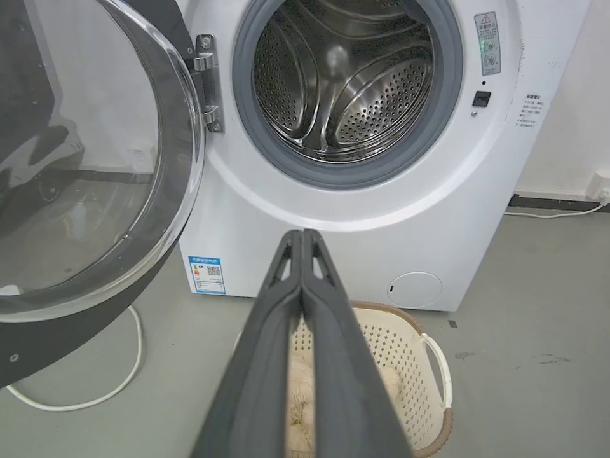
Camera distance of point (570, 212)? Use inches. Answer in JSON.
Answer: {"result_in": 43.0}
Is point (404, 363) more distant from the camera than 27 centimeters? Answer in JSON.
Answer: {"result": true}
